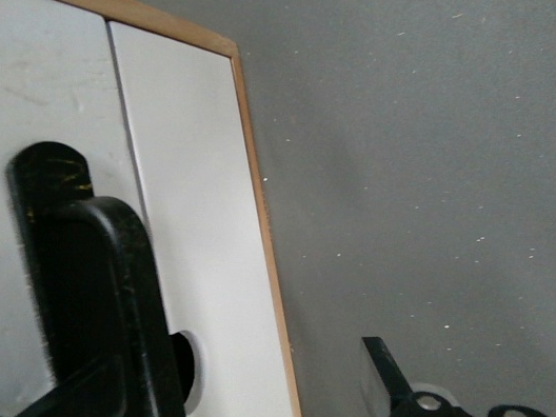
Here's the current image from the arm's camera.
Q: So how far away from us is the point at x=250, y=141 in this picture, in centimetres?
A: approximately 27.4 centimetres
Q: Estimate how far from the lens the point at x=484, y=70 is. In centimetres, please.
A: approximately 21.8 centimetres
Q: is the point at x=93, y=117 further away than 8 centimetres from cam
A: yes
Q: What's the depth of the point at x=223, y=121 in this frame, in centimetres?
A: approximately 24.8 centimetres
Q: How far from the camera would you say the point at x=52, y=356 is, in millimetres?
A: approximately 131 millimetres
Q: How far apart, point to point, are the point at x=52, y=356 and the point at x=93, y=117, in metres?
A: approximately 0.088 metres
